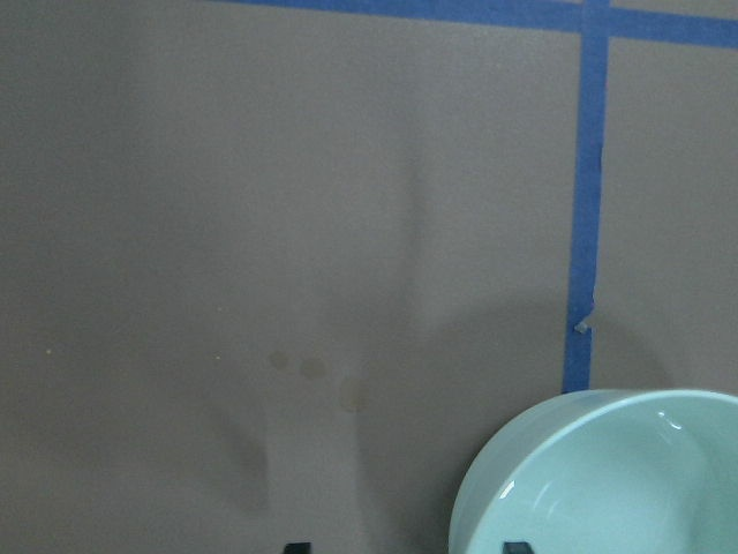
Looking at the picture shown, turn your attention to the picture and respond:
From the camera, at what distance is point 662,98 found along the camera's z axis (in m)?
0.19

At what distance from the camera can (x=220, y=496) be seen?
0.18 metres

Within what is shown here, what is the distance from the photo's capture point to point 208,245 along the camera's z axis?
0.565 ft

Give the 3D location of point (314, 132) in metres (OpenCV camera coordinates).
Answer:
(-0.018, -0.048, 0.174)

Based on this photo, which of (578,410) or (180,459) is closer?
(578,410)

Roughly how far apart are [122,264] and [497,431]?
137mm

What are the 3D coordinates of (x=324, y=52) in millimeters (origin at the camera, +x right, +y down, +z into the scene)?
(-14, -73, 173)

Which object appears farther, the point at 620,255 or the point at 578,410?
the point at 620,255

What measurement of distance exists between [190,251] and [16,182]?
0.185 ft

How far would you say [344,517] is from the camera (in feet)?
0.60

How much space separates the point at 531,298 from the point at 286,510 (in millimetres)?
110

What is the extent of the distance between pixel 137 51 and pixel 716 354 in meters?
0.22

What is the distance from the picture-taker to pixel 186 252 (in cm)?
17.2

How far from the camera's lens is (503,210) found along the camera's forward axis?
0.597 ft

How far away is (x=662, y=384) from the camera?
192 millimetres

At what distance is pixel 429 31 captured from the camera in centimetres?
17.6

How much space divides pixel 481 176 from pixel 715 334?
104 mm

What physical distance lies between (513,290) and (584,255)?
0.03 meters

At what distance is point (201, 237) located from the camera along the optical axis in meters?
0.17

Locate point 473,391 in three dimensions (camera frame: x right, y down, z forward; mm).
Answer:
(36, 39, 185)
